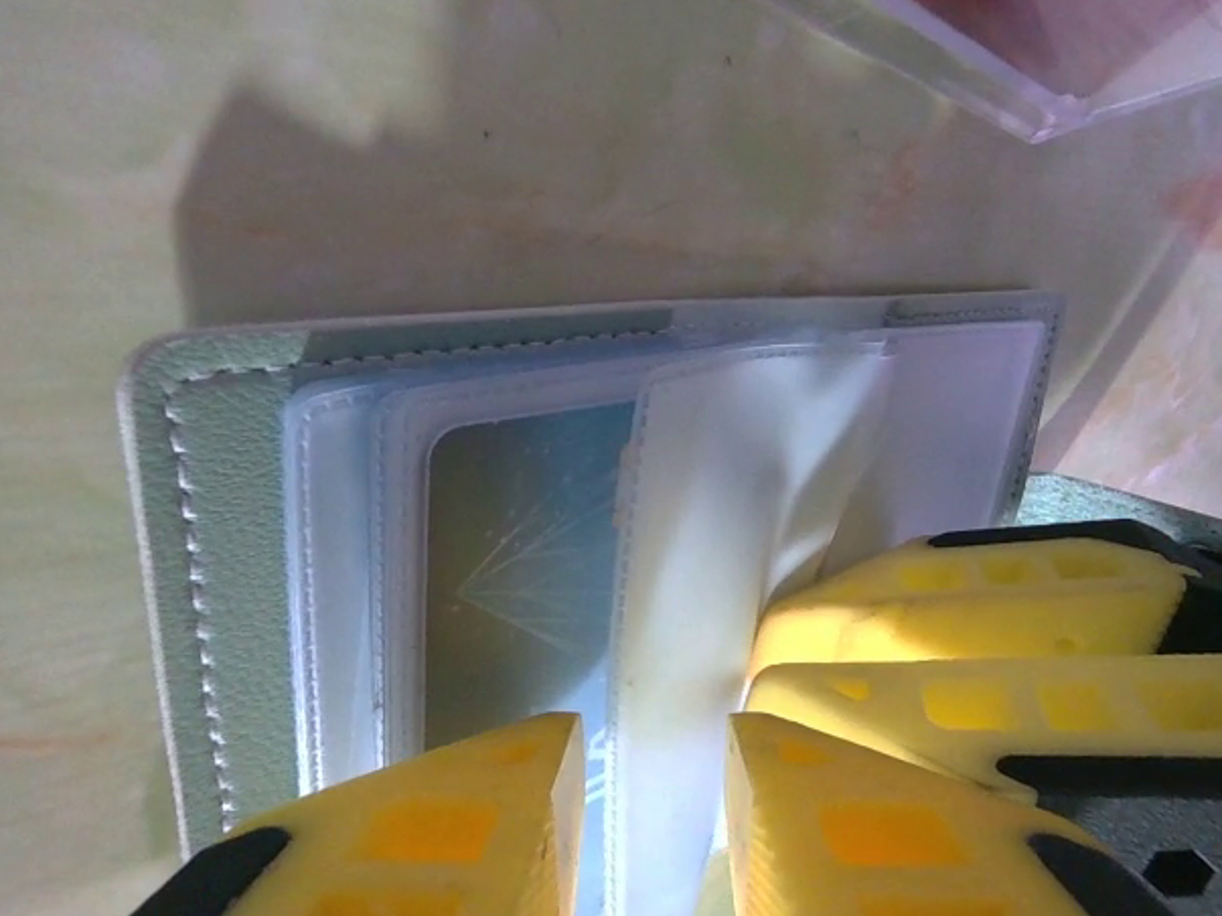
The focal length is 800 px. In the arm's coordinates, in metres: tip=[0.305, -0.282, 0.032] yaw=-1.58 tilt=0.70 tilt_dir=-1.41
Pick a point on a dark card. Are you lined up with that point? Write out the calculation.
Dark card: pixel (513, 554)
Spot straight below the gripper: (611, 667)
Error right in the picture ≈ -0.012 m
Error up in the picture ≈ 0.020 m
Picture right, in the arm's axes = (cos(yaw), sin(yaw)) = (cos(-1.58), sin(-1.58)) = (-0.009, -1.000)
Picture up, in the arm's axes = (-sin(yaw), cos(yaw)) = (1.000, -0.009)
Move = error right * picture right + error up * picture up = -0.012 * (-0.009, -1.000) + 0.020 * (1.000, -0.009) = (0.020, 0.012) m
Goal = tip + move = (0.305, -0.282) + (0.020, 0.012) = (0.325, -0.270) m
Length of the move = sqrt(0.020^2 + 0.012^2) = 0.023 m
Lined up (within 0.02 m)? 0.023 >= 0.02, so no
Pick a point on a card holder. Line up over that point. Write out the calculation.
Card holder: pixel (219, 574)
Spot straight below the gripper: (611, 667)
Error right in the picture ≈ -0.040 m
Error up in the picture ≈ 0.025 m
Picture right, in the arm's axes = (cos(yaw), sin(yaw)) = (cos(-1.58), sin(-1.58)) = (-0.009, -1.000)
Picture up, in the arm's axes = (-sin(yaw), cos(yaw)) = (1.000, -0.009)
Move = error right * picture right + error up * picture up = -0.040 * (-0.009, -1.000) + 0.025 * (1.000, -0.009) = (0.025, 0.040) m
Goal = tip + move = (0.305, -0.282) + (0.025, 0.040) = (0.330, -0.242) m
Length of the move = sqrt(0.025^2 + 0.040^2) = 0.047 m
Already lined up (within 0.02 m)? 0.047 >= 0.02, so no
